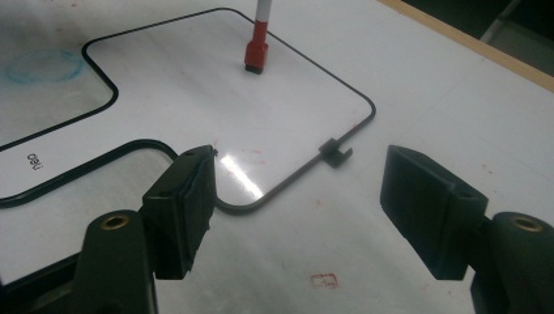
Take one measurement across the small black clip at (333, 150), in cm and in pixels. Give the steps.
Physical span ≈ 1.7 cm
Edge pixels: (326, 143), (344, 160)
Apparent span = √((344 − 326)² + (160 − 143)²) = 25 px
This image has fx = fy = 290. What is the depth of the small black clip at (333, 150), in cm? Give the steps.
Distance from the camera = focal length × physical span / apparent span = 290 × 1.7 / 25 = 19.7 cm
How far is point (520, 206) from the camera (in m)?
0.200
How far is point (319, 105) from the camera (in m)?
0.228
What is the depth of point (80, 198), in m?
0.154
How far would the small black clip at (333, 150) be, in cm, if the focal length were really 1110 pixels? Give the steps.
Distance from the camera = focal length × physical span / apparent span = 1110 × 1.7 / 25 = 75.5 cm
